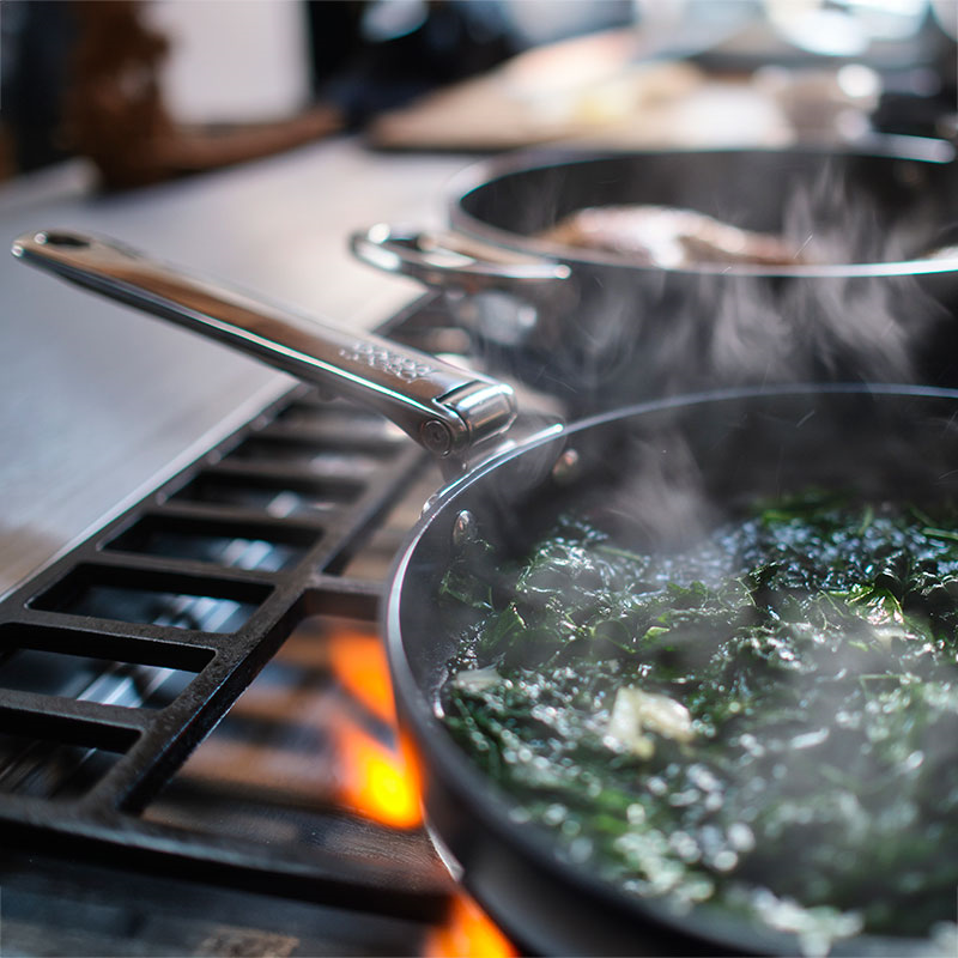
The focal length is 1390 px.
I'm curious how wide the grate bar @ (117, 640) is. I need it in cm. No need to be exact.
roughly 1 centimetre

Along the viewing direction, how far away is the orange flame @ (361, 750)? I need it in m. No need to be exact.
roughly 0.44 metres

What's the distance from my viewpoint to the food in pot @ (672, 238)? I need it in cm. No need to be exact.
roughly 70 centimetres

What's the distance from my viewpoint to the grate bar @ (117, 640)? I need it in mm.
roughly 437 millimetres

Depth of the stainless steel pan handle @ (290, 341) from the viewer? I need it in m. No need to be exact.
roughly 0.46 metres

